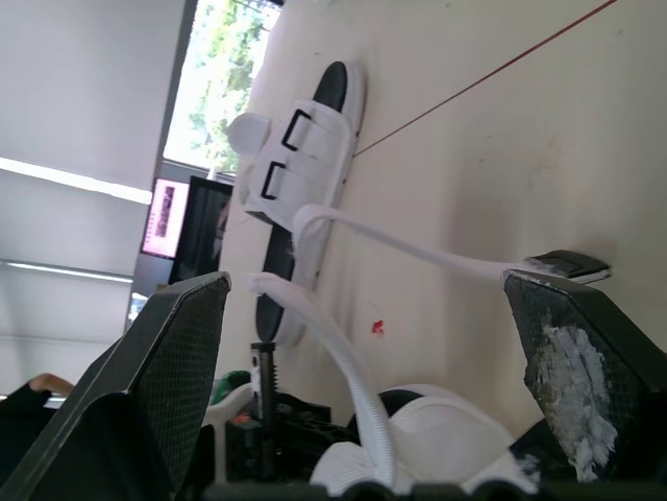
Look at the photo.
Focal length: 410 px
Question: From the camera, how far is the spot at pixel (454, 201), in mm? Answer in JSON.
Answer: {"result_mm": 215}

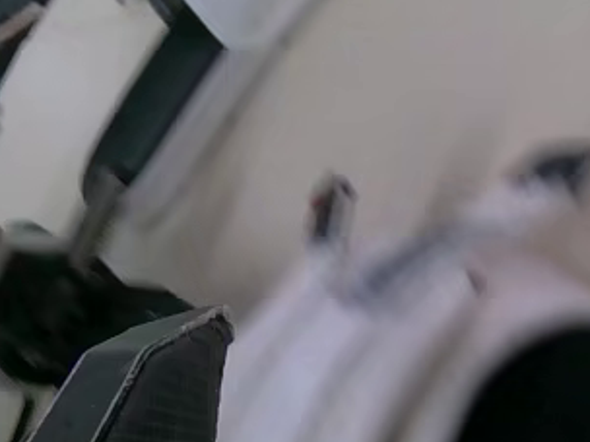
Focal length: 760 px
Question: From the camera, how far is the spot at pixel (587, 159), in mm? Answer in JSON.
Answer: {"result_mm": 220}

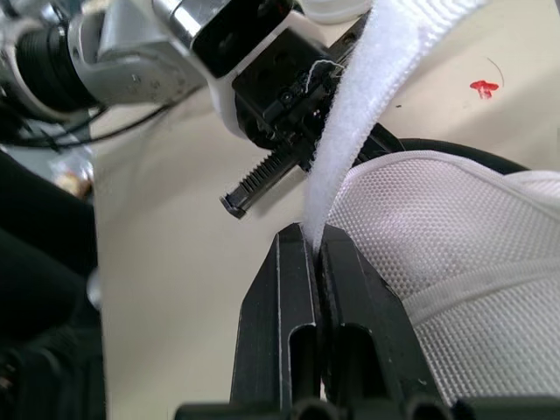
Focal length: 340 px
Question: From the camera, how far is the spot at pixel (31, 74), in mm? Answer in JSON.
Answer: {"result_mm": 208}

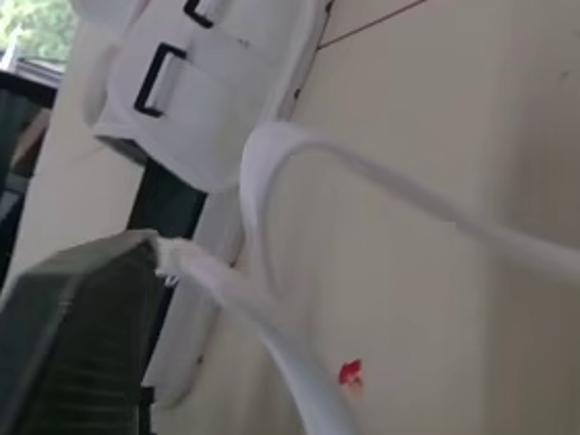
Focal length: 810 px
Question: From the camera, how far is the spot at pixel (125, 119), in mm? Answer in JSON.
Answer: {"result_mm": 362}

